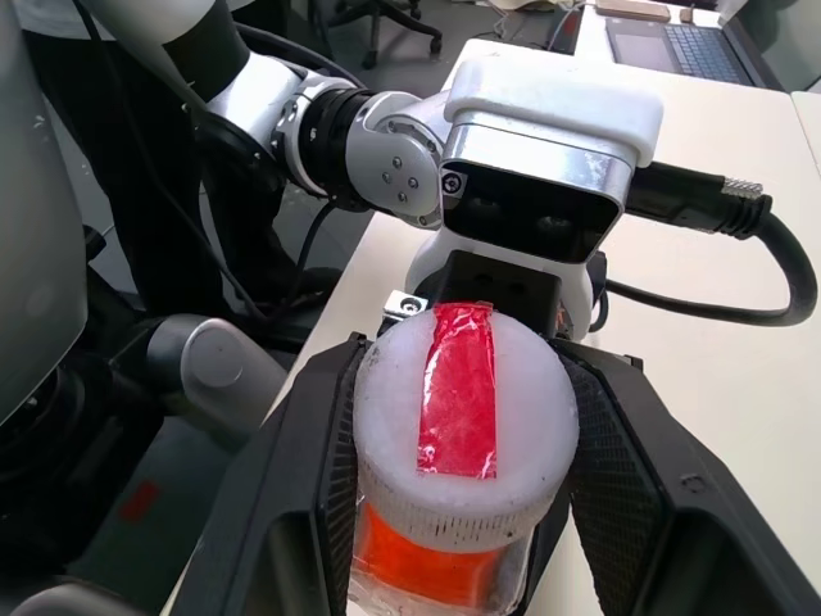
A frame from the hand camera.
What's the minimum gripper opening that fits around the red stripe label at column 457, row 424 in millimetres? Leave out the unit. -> 11
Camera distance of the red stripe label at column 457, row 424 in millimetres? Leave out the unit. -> 76
